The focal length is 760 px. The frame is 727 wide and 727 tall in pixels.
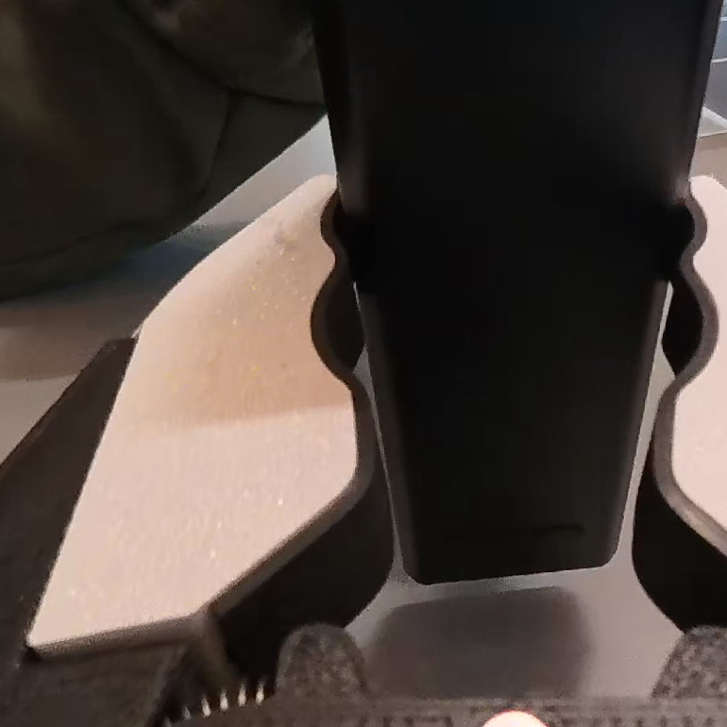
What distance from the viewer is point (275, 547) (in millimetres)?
74

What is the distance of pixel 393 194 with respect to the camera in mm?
102

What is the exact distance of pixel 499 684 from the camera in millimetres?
192

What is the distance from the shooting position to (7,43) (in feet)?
0.933

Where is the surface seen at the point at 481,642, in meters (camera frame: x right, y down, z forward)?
(0.032, 0.067, 0.201)

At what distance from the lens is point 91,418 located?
3.54 inches

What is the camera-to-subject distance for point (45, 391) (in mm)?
311

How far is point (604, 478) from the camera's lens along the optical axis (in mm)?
140

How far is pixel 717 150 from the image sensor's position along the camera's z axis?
424mm

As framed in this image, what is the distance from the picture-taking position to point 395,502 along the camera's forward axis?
150 millimetres
